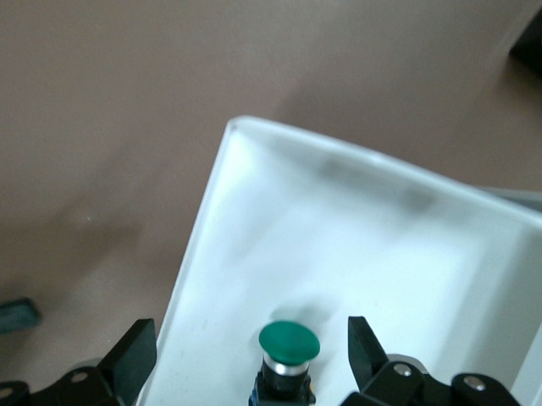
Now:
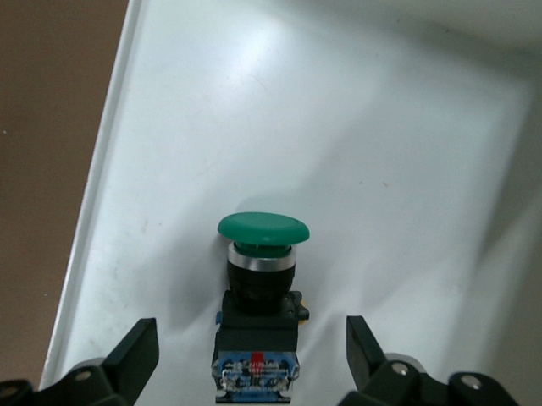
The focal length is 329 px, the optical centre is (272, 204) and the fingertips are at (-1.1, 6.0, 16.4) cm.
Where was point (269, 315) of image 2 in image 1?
[289, 399]
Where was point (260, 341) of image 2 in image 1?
out of view
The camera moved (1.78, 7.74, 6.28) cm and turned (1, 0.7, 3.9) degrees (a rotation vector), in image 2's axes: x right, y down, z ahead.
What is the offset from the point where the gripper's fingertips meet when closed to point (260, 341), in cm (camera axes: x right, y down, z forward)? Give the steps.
Match in image 1: out of view, so can't triangulate
Depth ≈ 15.3 cm
Right of the camera = (x − centre x) × depth / focal length = (260 − 272) × 15.3 / 329 = -0.6 cm
Down from the camera = (y − centre y) × depth / focal length = (341 − 204) × 15.3 / 329 = 6.4 cm
Offset = (right, down, depth) − fingertips = (-0.6, 6.4, 15.3) − (-1.1, 6.0, 16.4) = (0.5, 0.4, -1.1) cm
Is that point where the fingertips would close? yes
